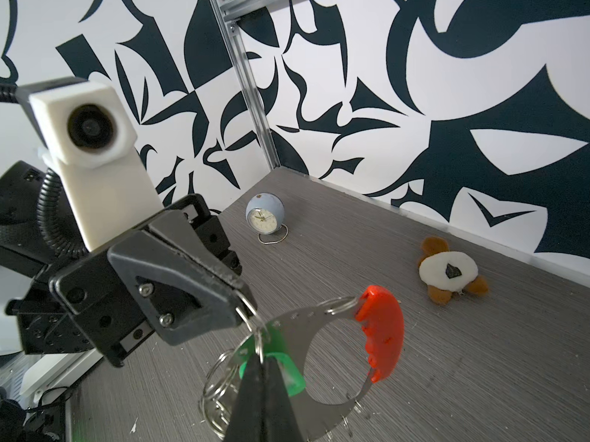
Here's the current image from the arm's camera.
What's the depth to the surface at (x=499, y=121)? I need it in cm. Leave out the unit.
39.2
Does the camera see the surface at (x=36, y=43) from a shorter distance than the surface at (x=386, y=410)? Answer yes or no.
No
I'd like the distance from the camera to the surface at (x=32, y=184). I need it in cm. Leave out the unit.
16.0
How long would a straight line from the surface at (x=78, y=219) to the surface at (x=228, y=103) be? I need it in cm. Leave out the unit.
66.9
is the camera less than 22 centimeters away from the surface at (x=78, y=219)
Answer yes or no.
Yes
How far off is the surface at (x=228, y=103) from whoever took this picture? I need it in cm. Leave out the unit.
71.4
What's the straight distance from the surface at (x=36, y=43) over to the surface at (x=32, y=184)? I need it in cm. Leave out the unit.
48.3
